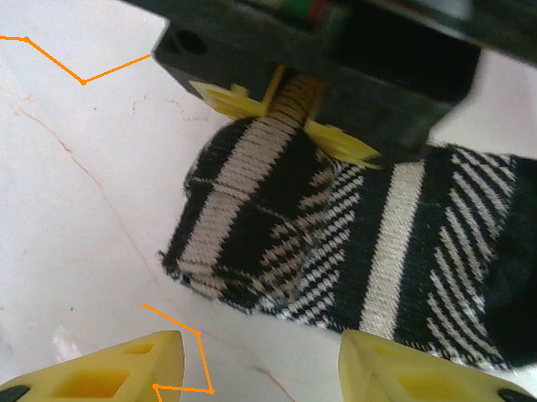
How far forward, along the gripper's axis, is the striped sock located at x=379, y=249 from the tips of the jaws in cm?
3.7 centimetres
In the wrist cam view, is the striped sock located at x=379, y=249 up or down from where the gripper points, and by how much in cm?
up by 0.9 centimetres
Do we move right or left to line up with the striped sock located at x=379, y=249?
right
